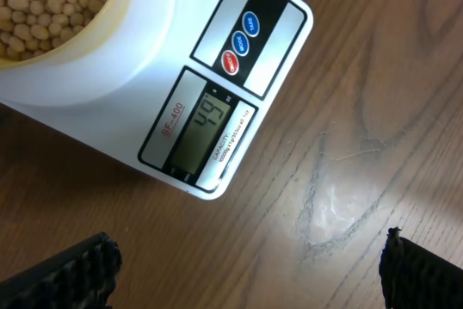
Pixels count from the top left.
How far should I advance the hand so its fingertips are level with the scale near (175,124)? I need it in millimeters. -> 101
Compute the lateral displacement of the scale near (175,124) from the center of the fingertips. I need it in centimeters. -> 4.9 left
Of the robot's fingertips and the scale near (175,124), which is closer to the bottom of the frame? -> the robot's fingertips
